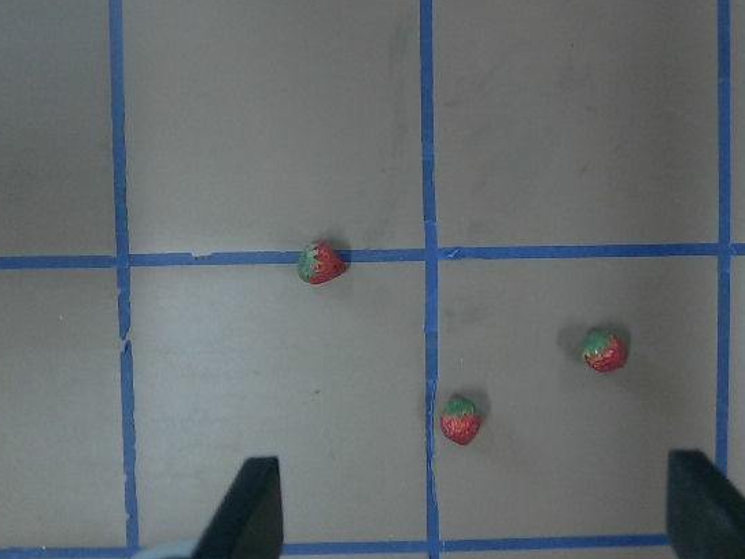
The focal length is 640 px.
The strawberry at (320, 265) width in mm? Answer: 31 millimeters wide.
